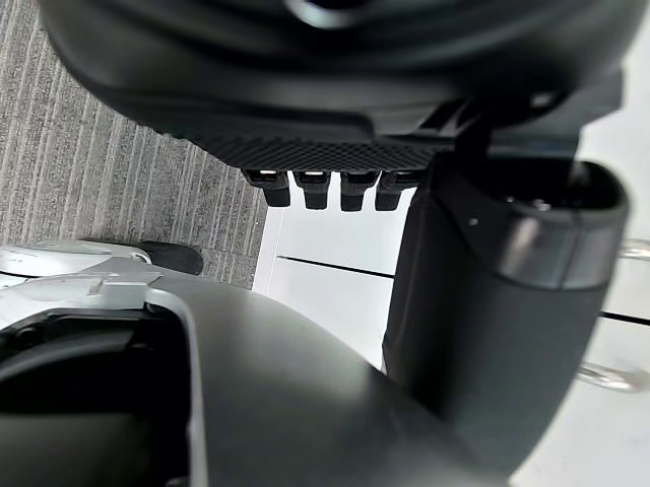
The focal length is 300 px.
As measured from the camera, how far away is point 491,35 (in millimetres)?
40

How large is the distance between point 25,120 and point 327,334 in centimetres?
61.7

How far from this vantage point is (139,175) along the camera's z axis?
51.8cm

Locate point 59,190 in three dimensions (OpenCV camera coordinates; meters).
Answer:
(-0.433, -0.110, 0.465)

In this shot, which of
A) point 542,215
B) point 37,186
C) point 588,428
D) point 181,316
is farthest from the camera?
point 37,186

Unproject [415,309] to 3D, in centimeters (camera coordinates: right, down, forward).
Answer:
(1.4, 0.9, 5.4)

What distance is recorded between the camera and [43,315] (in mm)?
69

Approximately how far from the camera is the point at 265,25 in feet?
0.135

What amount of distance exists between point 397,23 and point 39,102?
2.084 feet

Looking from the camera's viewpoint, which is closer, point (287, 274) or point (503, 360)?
point (503, 360)

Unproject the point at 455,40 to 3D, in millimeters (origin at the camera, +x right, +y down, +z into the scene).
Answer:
(15, -30, 41)

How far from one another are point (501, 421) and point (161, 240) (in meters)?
0.607

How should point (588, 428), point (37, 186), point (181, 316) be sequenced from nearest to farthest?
point (181, 316)
point (588, 428)
point (37, 186)

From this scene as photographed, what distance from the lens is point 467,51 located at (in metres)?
0.042

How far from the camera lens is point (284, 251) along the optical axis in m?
0.545

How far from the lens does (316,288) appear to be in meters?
0.433

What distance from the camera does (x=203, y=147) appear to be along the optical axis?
75 millimetres

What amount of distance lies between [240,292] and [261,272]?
540 mm

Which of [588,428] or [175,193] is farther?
[175,193]

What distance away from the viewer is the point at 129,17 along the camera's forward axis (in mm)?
40

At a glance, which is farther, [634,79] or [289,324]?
[634,79]

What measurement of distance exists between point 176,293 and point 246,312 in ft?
0.063
